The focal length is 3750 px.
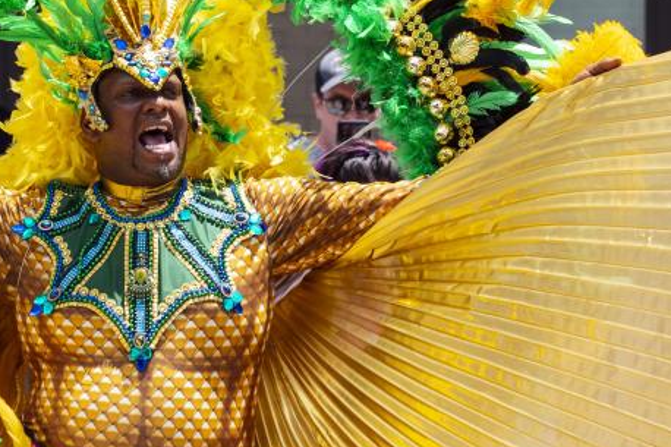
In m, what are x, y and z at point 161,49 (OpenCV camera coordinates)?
(-0.33, -0.33, 7.16)

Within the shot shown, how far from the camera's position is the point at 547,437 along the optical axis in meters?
6.75

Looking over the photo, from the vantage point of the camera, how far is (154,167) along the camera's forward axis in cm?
712

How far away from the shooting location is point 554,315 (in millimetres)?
6799

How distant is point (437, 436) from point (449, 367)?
0.44ft

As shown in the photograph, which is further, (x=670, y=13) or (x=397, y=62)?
(x=670, y=13)

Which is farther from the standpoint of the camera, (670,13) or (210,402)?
(670,13)

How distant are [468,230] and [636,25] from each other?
32.2 ft

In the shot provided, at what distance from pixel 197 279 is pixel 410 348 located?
475 mm

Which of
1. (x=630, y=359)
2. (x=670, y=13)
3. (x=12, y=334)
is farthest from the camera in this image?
(x=670, y=13)

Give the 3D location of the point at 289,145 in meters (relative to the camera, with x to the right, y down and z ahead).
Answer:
(-0.10, -0.16, 7.88)

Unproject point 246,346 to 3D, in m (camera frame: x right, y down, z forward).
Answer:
(-0.17, 0.24, 7.22)

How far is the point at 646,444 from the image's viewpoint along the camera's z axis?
644 centimetres

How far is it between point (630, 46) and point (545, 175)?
443 mm

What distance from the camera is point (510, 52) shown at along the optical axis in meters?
7.48

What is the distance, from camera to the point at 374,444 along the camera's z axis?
24.2 feet

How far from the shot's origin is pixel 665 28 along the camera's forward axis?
1672cm

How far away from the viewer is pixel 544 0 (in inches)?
293

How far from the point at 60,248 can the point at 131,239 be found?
5.5 inches

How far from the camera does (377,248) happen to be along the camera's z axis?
736cm

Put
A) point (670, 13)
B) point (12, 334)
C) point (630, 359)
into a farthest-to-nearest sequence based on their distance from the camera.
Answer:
point (670, 13) > point (12, 334) > point (630, 359)

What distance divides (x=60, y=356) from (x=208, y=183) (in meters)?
0.53
